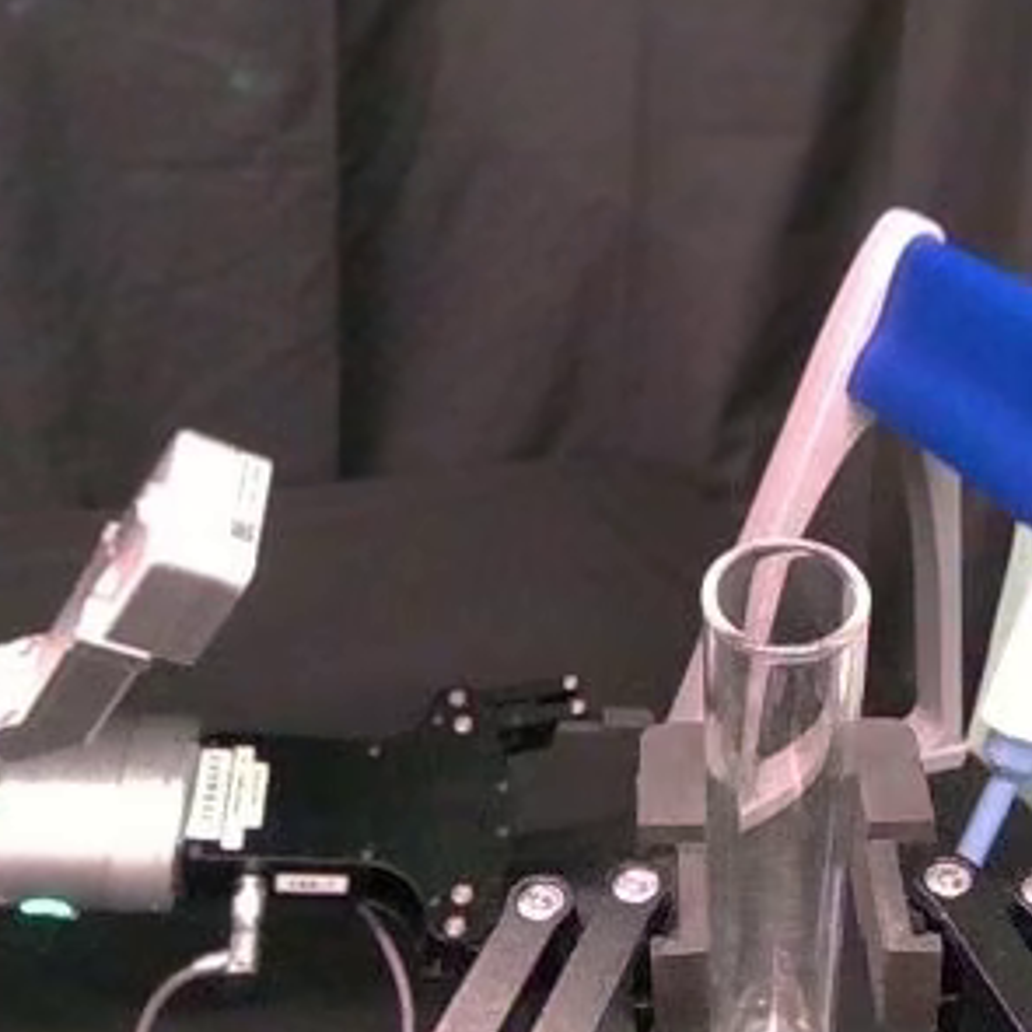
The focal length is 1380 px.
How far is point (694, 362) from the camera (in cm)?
92.2
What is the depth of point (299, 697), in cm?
65.8
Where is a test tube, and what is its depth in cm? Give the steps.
Location: (788, 599)
Edge pixels: (708, 792), (851, 792)
Size in the image = 851 - 708 = 143 px
Real size ≈ 1.5 cm
Distance from the camera = focal length · real size / size in the image = 1380 · 1.5 / 143 = 14.5 cm
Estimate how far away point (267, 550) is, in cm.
77.4
